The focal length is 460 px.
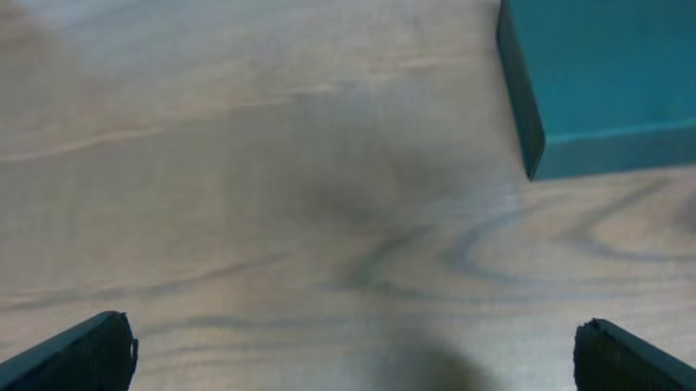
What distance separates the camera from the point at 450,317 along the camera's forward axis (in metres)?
0.40

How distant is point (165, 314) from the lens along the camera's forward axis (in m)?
0.45

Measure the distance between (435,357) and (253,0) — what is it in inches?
19.61

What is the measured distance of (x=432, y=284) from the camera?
0.41m

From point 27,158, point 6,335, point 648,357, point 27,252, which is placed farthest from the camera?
point 27,158

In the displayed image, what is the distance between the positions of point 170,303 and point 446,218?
0.927 feet

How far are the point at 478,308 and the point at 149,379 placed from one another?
309 millimetres

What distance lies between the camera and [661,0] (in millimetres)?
384

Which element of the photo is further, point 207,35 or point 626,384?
point 207,35

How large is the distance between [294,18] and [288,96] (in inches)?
4.77

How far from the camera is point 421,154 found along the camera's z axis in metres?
0.47

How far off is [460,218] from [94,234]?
0.39m

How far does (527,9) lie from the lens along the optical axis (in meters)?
0.41

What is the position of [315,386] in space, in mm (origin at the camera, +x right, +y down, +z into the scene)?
(-28, 165, 401)

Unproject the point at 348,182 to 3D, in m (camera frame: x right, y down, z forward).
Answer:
(0.000, -0.014, 0.472)

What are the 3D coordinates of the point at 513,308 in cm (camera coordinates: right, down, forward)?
(14.3, 9.7, 39.3)

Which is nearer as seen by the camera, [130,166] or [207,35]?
[130,166]

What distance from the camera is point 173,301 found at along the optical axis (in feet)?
1.50

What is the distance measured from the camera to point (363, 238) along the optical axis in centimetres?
44.4

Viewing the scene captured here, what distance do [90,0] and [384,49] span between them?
18.43 inches

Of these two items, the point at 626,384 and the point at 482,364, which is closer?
the point at 626,384

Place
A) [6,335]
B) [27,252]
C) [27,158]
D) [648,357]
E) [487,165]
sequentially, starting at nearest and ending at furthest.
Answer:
[648,357] → [487,165] → [6,335] → [27,252] → [27,158]

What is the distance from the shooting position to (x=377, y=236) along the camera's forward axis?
1.451 feet
